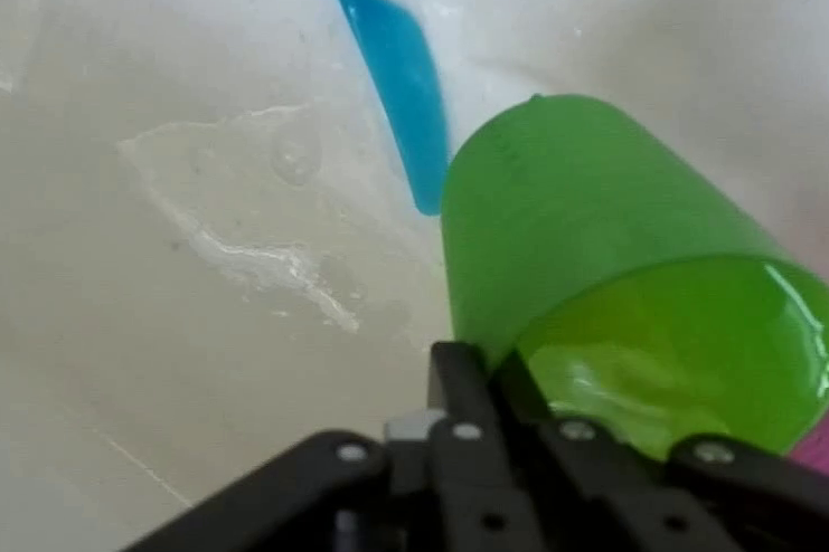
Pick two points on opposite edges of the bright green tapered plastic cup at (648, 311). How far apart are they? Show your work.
Actual size ≈ 10.2 cm
Edge pixels: (455, 156), (802, 436)
Size in pixels = √((802 - 455)² + (436 - 156)²) = 446 px
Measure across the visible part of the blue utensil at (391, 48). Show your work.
Actual size ≈ 2.2 cm
Edge pixels: (365, 59), (423, 36)
Size in pixels = √((423 - 365)² + (59 - 36)²) = 62 px
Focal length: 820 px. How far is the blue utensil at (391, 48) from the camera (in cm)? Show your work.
Depth = focal length × actual size / size in pixels = 820 × 2.2 / 62 = 29.1 cm
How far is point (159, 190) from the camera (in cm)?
34.0
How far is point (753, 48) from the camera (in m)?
0.265
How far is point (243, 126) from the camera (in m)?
0.322
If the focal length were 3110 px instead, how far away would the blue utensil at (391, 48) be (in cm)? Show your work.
Depth = focal length × actual size / size in pixels = 3110 × 2.2 / 62 = 110.4 cm
